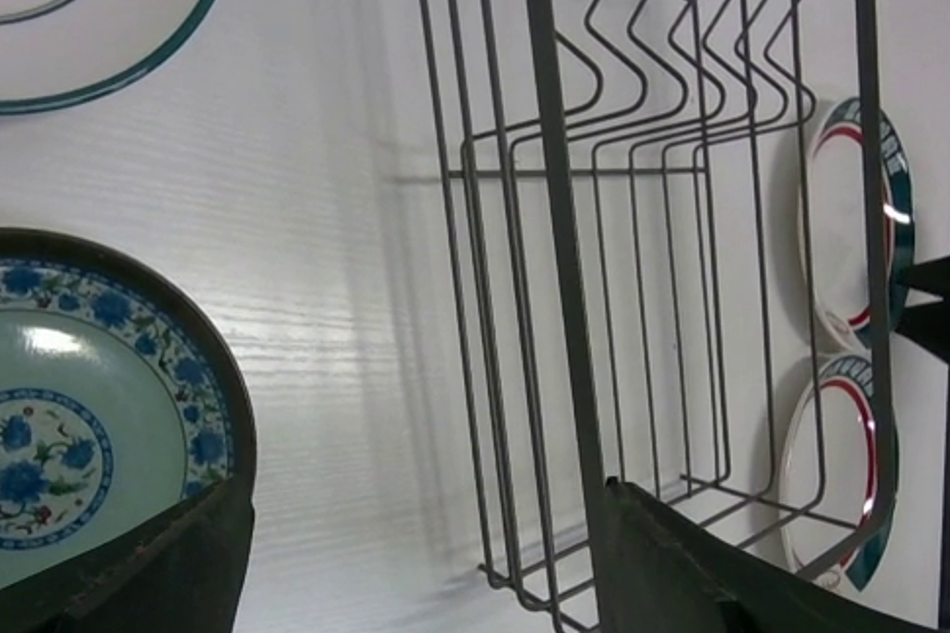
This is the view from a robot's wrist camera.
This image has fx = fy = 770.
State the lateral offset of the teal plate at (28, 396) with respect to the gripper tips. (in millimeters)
Around 134 mm to the left.
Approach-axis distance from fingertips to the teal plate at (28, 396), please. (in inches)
Approx. 3.3 in.
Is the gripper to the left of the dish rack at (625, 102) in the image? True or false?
True.
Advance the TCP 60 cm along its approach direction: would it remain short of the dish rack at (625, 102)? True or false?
False.
